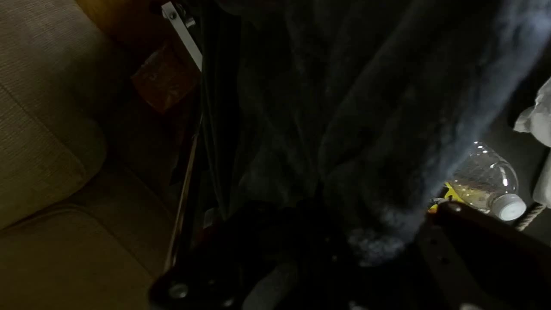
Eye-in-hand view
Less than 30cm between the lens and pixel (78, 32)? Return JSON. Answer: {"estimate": false}
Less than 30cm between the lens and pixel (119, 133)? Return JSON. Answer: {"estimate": false}
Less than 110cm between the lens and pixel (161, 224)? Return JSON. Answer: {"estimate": true}
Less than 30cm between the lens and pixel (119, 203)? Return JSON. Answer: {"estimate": false}
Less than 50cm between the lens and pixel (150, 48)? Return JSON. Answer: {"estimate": false}
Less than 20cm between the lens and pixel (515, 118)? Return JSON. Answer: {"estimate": false}
